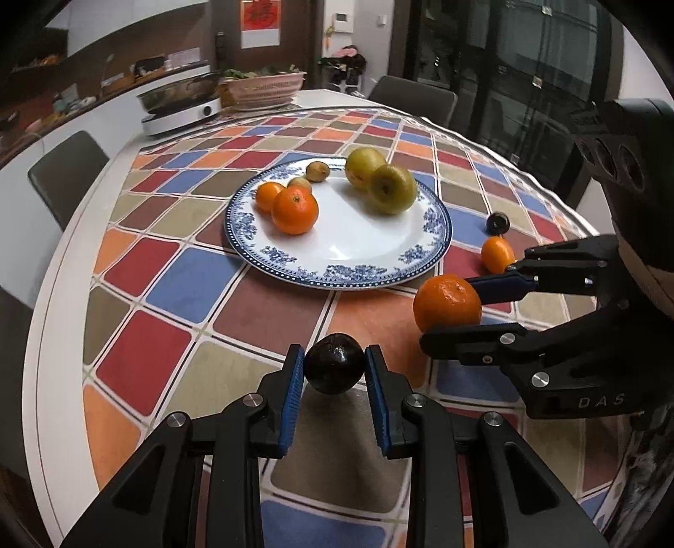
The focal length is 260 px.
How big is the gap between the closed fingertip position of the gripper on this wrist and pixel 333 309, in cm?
4.9

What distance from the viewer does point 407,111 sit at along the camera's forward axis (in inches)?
27.06

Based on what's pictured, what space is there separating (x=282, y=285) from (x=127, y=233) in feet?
0.70

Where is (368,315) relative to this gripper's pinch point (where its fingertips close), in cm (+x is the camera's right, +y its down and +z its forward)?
(2.4, -1.5, 4.3)

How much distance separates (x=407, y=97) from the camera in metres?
0.68

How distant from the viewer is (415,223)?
9.26 inches

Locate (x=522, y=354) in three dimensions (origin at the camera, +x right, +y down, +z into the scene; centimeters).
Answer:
(7.3, 2.6, 7.9)

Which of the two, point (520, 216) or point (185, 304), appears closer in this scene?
point (185, 304)

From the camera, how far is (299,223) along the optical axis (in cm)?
20.2

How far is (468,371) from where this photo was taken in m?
0.15

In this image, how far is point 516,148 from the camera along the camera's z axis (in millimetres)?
1009

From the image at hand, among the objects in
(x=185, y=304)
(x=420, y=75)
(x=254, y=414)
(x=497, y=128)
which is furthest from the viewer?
(x=420, y=75)

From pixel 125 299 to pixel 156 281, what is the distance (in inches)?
1.38

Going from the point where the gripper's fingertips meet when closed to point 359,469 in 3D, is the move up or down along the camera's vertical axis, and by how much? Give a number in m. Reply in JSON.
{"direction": "down", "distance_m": 0.060}

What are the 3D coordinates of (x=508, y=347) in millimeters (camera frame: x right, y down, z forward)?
(70, 24, 85)

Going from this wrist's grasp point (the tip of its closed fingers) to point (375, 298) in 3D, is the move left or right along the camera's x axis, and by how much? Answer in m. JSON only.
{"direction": "right", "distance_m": 0.030}

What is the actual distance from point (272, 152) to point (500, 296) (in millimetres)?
366

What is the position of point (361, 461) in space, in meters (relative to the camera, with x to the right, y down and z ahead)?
(0.014, 0.091, 0.113)

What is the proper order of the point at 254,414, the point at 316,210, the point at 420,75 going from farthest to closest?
1. the point at 420,75
2. the point at 316,210
3. the point at 254,414

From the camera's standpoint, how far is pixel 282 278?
173mm

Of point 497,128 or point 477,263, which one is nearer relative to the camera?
point 477,263

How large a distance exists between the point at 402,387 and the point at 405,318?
9.0 cm

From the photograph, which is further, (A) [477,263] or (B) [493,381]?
(A) [477,263]

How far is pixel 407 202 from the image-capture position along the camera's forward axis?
22.5 cm

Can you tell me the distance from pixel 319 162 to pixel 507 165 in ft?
1.49

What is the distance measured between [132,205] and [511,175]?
65.1 centimetres

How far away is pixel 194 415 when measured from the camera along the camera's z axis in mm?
122
